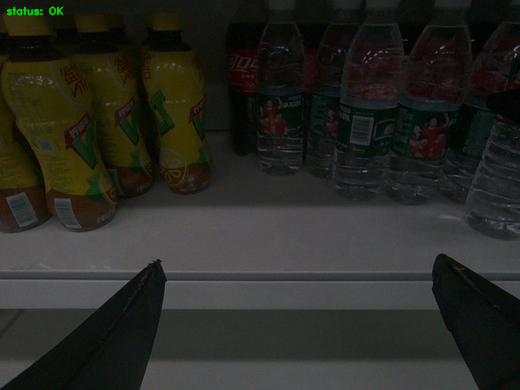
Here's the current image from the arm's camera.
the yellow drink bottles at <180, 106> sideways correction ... 10 cm to the left
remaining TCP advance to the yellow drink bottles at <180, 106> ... 29 cm
